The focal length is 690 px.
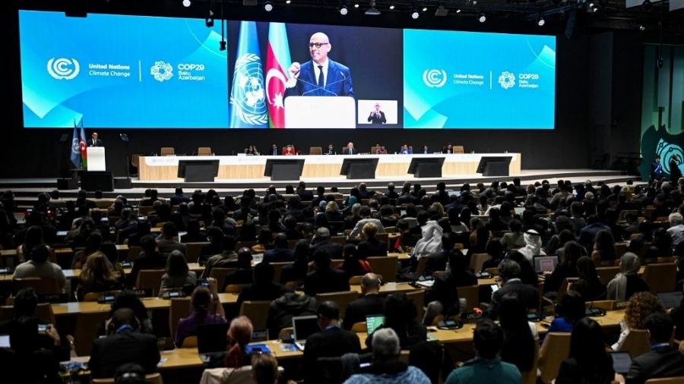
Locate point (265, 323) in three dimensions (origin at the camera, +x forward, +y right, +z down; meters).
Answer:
(6.03, -0.67, 1.16)

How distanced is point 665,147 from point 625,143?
78.6 inches

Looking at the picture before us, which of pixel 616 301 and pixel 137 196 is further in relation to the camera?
pixel 137 196

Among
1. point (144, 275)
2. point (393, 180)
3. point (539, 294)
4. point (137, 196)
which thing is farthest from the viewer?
point (393, 180)

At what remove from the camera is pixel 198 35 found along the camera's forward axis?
2047 centimetres

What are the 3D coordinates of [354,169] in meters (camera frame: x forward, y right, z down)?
(19.89, 0.36, -0.65)

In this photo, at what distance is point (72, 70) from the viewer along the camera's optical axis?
19.3 metres

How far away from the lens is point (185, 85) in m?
20.3

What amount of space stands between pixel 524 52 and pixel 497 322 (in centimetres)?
1999

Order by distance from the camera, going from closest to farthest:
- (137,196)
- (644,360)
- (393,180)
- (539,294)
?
(644,360)
(539,294)
(137,196)
(393,180)

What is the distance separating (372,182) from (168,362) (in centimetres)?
1468

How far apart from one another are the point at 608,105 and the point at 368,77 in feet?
32.0

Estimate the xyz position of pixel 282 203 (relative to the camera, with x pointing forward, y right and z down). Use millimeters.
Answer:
(11797, -1026, 189)

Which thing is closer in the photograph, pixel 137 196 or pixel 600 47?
pixel 137 196

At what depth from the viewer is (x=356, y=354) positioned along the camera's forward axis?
426cm

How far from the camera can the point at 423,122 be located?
23.0 m

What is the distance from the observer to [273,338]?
215 inches

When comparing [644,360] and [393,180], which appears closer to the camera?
[644,360]

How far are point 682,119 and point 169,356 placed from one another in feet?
90.9

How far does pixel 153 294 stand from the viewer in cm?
686

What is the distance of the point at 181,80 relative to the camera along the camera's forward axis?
66.6 ft

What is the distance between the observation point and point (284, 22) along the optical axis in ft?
71.1

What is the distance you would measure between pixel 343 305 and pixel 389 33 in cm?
1768
